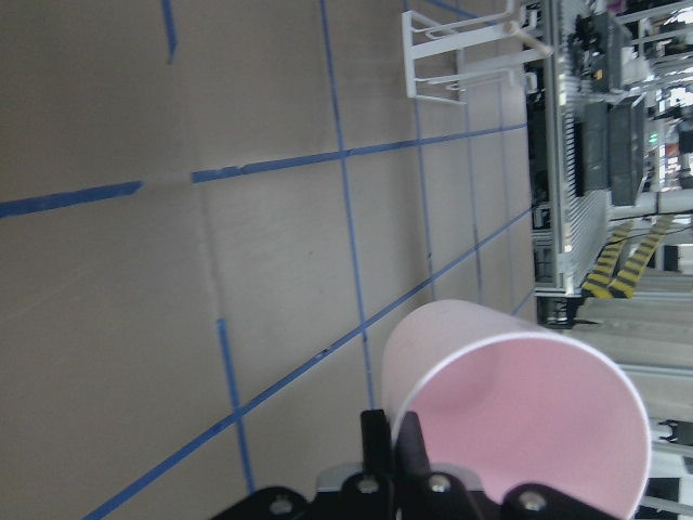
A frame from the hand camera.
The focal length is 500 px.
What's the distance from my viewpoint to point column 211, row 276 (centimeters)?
51.3 cm
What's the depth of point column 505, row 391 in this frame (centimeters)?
20.7 cm
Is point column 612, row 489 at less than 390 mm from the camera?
yes
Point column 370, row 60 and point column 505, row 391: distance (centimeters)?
67.9 cm
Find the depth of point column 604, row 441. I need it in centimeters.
16.9 cm
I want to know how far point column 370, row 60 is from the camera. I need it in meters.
0.779 m
